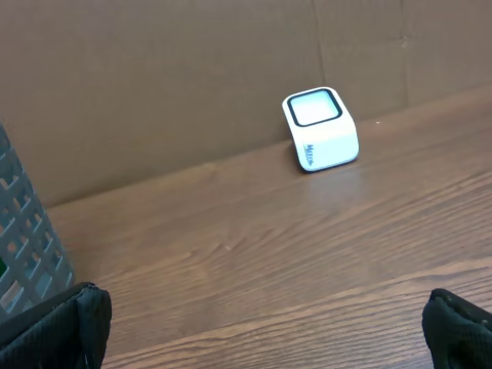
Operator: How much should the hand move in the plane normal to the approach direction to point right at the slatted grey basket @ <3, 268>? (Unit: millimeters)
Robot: The sideways and vertical offset from the gripper's axis to the slatted grey basket @ <3, 268> is 201 millimeters to the left and 97 millimeters down.
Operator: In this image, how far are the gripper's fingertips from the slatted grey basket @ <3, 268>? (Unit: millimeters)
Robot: The slatted grey basket @ <3, 268> is 258 millimeters away.
